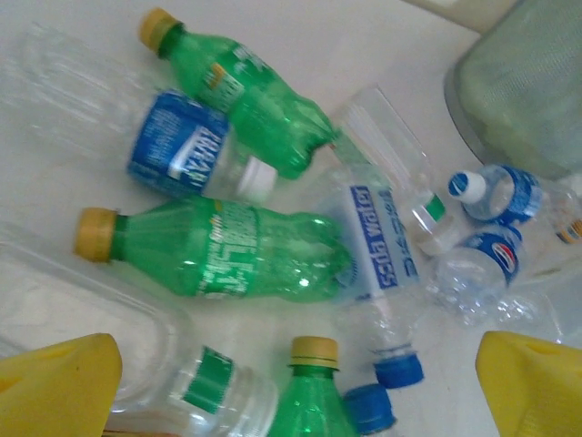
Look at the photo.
[request] Give the sideways, vertical and forward/back distances from the fingertips to the green bottle near (314, 396). (in mm)
[reply] 11 millimetres right, 109 millimetres down, 71 millimetres forward
[request] Give the sideways, vertical and forward/back distances from the fingertips to the bin near (527, 82). (in mm)
[reply] 251 millimetres right, 38 millimetres up, 340 millimetres forward
[request] Give the sideways, vertical and forward/back distances from the fingertips to the green label near (205, 387). (in mm)
[reply] 44 millimetres left, 79 millimetres down, 52 millimetres forward
